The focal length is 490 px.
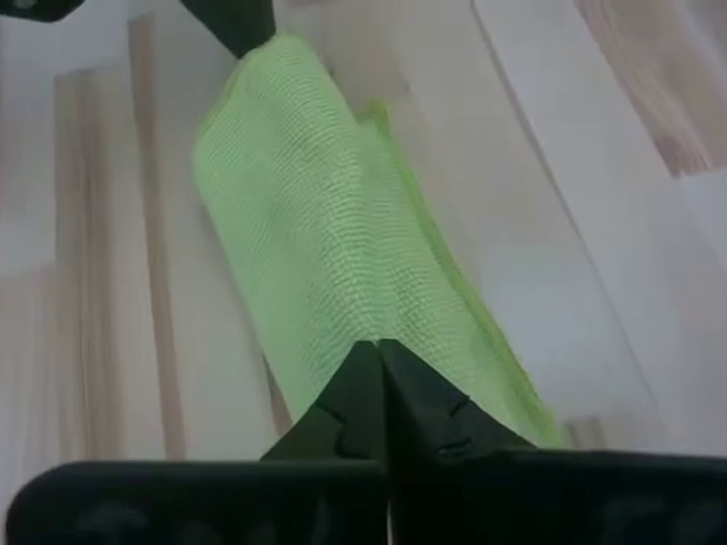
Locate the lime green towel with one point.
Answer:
(327,227)

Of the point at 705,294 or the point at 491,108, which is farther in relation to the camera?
the point at 491,108

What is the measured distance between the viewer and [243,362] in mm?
193

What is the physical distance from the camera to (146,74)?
248 millimetres

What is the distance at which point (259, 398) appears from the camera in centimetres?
18.8

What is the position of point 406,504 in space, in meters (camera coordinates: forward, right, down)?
(0.076, 0.006, 0.036)

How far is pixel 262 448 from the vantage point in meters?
0.18

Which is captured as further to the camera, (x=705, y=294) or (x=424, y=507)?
(x=705, y=294)

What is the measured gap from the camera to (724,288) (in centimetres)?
19.3

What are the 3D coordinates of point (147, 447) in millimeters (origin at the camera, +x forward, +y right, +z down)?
(183, -84, 68)

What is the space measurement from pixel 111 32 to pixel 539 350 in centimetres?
27.1

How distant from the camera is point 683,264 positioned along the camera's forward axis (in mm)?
197

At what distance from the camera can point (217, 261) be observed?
209 millimetres

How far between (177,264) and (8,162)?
115 mm

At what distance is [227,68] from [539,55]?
5.91 inches

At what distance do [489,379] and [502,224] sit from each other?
6.7 cm

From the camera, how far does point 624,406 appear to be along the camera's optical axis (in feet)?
0.59

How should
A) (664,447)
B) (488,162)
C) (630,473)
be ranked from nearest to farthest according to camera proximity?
(630,473) < (664,447) < (488,162)
